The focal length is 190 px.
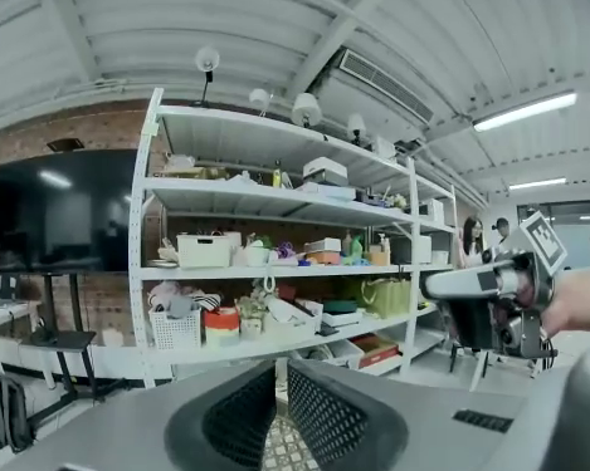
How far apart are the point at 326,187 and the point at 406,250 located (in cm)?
118.6

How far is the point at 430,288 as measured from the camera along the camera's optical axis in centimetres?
16.1

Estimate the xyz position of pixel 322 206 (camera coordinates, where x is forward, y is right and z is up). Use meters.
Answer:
(1.208, 0.174, 0.184)

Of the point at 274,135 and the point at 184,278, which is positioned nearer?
the point at 184,278

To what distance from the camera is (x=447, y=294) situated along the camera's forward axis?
0.481ft

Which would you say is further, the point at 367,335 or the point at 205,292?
the point at 367,335

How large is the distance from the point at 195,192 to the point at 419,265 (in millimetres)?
1813

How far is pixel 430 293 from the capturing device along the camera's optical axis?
0.525ft

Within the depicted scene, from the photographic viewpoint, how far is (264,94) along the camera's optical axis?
3.727ft

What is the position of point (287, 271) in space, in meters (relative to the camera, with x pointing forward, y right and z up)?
(0.974, -0.039, -0.190)

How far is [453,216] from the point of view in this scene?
1.976m

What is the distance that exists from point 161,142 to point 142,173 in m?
0.856

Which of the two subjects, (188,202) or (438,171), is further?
(438,171)

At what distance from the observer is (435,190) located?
184.0 cm

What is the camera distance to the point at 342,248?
1.691 m

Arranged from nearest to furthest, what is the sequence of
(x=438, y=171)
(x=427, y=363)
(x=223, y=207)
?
(x=223, y=207), (x=427, y=363), (x=438, y=171)

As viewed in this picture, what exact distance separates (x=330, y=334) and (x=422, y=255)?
3.938 feet

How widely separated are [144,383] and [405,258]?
262.5 cm

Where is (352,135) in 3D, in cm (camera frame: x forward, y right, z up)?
(148.6, 47.3, 83.2)

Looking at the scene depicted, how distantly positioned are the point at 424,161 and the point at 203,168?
2.918m

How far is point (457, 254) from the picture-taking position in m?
1.917

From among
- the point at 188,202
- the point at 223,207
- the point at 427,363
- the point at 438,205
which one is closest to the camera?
the point at 188,202

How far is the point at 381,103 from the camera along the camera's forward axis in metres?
1.654
